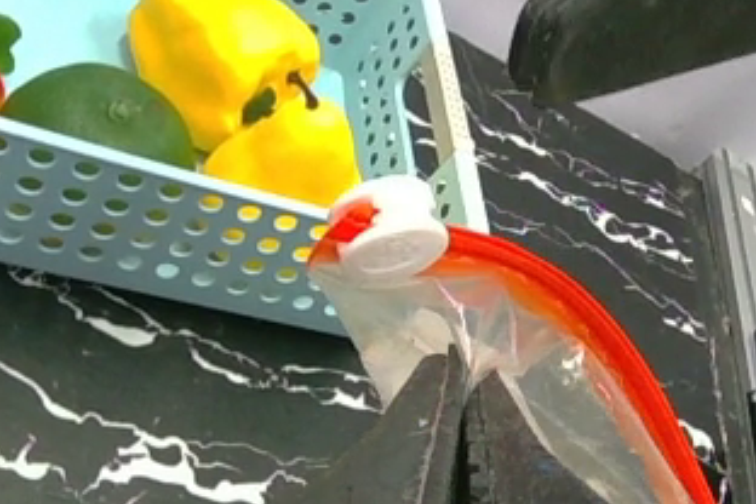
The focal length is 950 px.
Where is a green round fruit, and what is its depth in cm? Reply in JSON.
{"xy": [102, 112], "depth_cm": 35.6}
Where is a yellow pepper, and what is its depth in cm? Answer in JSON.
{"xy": [224, 44], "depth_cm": 41.7}
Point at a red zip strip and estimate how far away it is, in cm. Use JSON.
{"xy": [626, 354], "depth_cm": 16.8}
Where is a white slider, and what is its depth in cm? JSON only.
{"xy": [393, 226], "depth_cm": 13.4}
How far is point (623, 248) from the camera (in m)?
0.624
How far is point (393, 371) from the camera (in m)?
0.150
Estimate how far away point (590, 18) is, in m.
0.124
